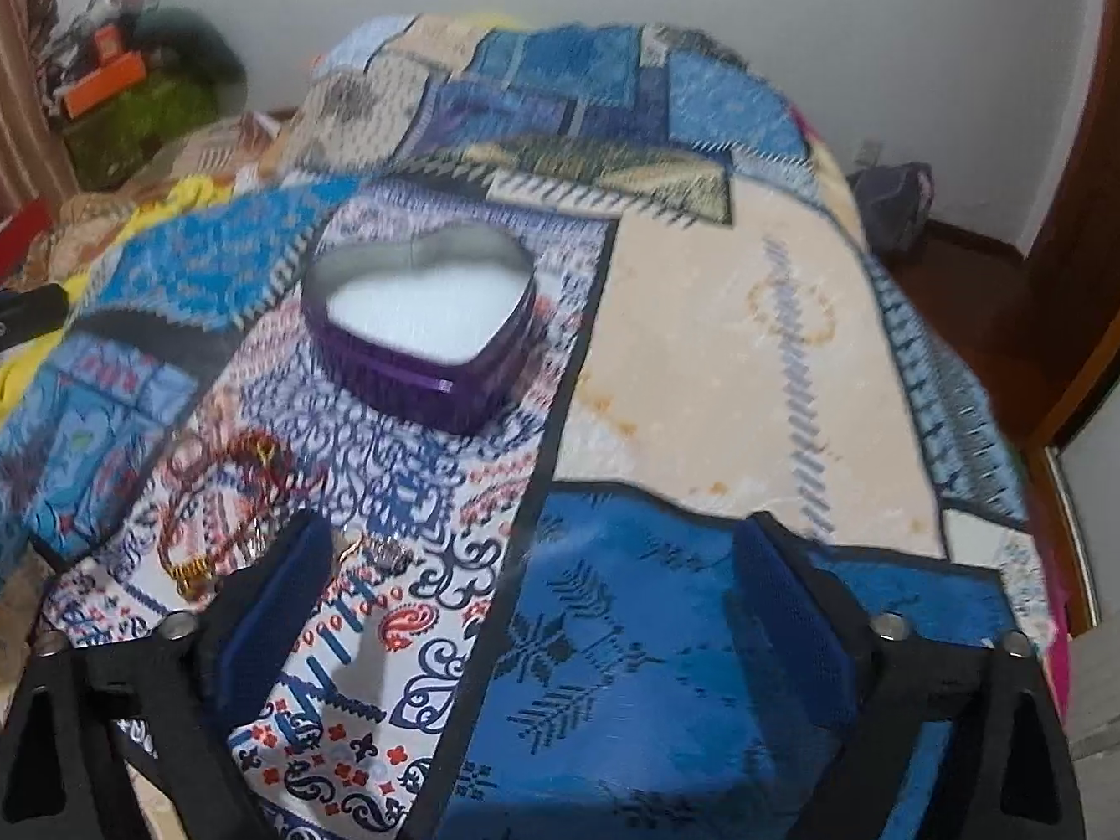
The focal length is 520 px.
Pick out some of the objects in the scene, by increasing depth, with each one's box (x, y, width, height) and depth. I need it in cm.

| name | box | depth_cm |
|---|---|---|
| red beaded bracelet | [157, 429, 170, 172] | 17.4 |
| purple heart-shaped tin | [301, 223, 235, 212] | 17.7 |
| dark bag | [848, 162, 86, 95] | 113.2 |

